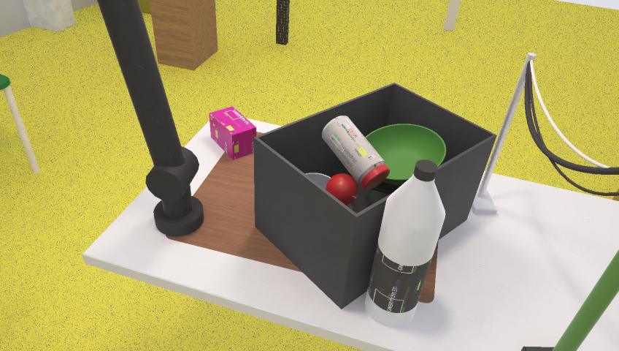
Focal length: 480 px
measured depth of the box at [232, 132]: 1128 mm
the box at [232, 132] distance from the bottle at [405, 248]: 573 mm
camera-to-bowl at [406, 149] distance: 993 mm
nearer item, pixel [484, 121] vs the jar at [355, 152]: the jar at [355, 152]
